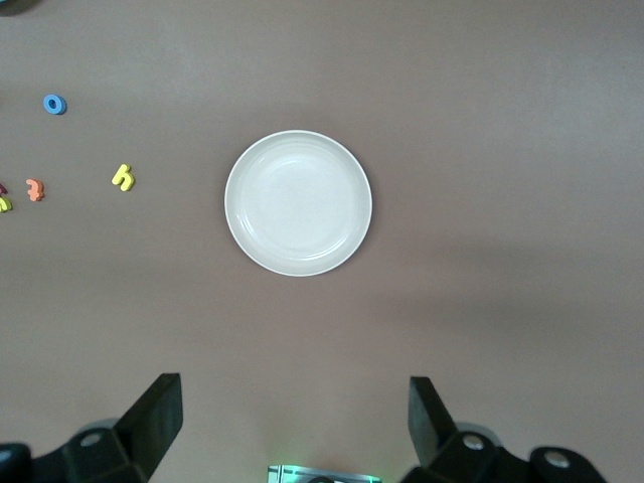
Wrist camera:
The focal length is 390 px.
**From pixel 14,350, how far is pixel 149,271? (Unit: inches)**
11.1 in

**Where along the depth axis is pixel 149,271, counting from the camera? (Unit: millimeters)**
587 mm

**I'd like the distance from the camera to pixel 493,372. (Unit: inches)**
23.7 in

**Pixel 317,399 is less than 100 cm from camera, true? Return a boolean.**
True

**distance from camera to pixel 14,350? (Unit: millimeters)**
634 mm

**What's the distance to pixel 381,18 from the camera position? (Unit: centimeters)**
48.2 cm

